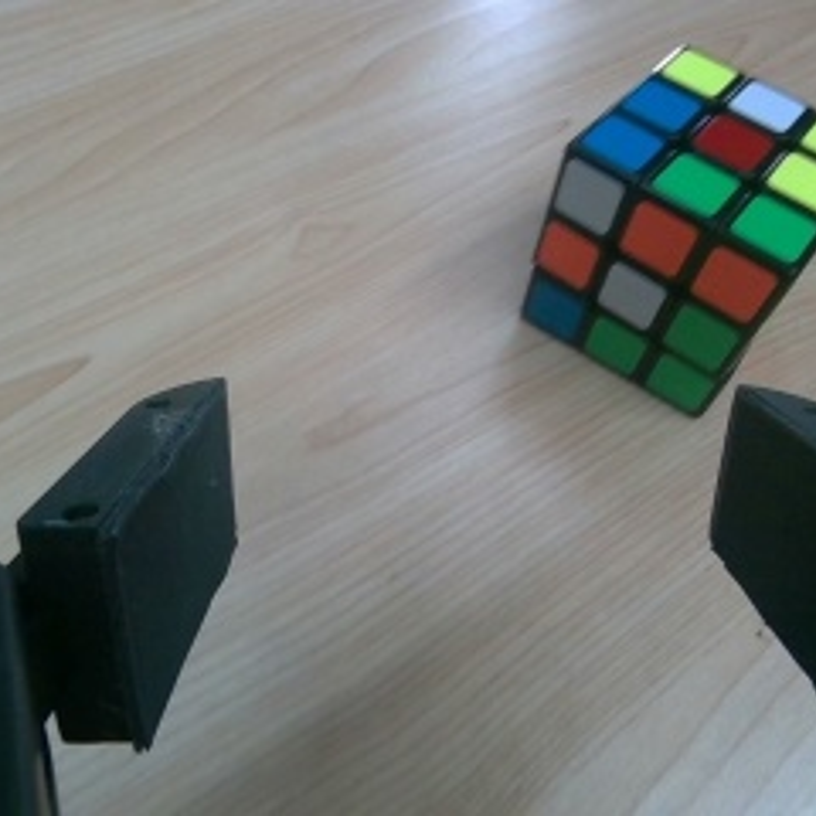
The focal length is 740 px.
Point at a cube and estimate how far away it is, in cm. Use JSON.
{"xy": [715, 175], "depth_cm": 16.0}
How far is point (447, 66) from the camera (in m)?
0.267
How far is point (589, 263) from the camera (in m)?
0.179
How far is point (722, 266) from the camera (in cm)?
15.8
